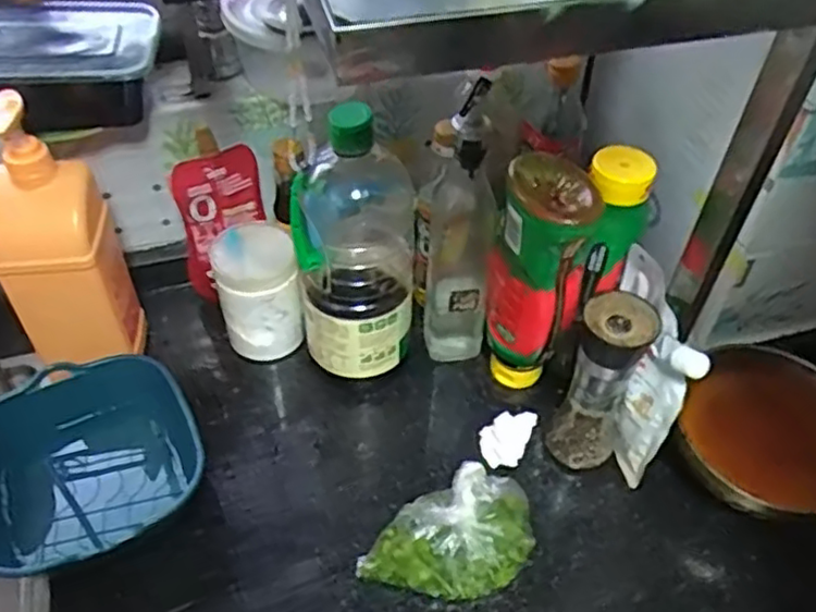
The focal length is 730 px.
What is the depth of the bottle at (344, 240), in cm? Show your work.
Edge pixels: (351, 101), (351, 379)
Actual size ~ 24.9 cm
Size in the image = 379 - 101 = 278 px
Depth = focal length * actual size / size in the image = 730 * 24.9 / 278 = 65.4 cm
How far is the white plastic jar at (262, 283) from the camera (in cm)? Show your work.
Edge pixels: (245, 223), (273, 361)
Actual size ~ 14.5 cm
Size in the image = sqrt((273 - 245)**2 + (361 - 223)**2) = 141 px
Depth = focal length * actual size / size in the image = 730 * 14.5 / 141 = 75.1 cm
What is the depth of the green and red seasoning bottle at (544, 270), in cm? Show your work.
Edge pixels: (561, 155), (510, 388)
Actual size ~ 22.2 cm
Size in the image = sqrt((561 - 510)**2 + (388 - 155)**2) = 239 px
Depth = focal length * actual size / size in the image = 730 * 22.2 / 239 = 67.8 cm
